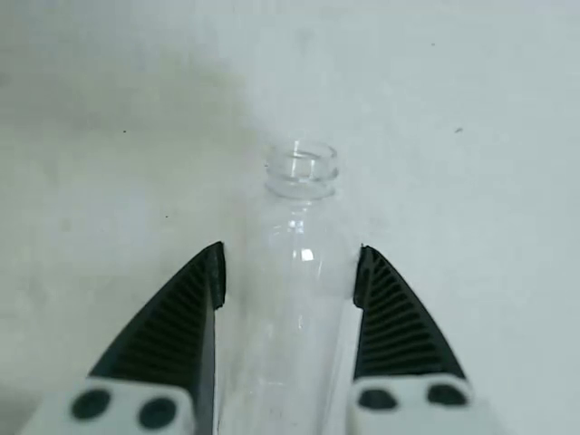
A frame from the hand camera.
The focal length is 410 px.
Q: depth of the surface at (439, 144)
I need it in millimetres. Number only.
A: 173
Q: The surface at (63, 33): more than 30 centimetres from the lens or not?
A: No.
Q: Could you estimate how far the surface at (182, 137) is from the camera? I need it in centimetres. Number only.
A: 17.1
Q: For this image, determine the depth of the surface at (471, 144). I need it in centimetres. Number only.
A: 17.4
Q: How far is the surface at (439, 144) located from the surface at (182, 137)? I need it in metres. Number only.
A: 0.108
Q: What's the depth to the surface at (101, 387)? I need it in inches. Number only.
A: 2.9
